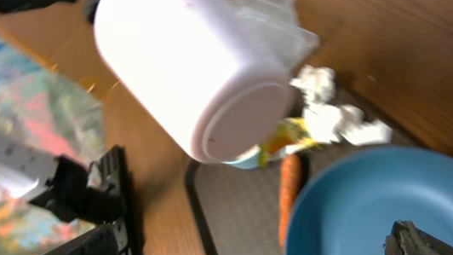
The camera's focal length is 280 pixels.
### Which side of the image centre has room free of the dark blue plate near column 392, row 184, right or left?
left

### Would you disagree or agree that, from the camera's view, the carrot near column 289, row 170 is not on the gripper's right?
disagree

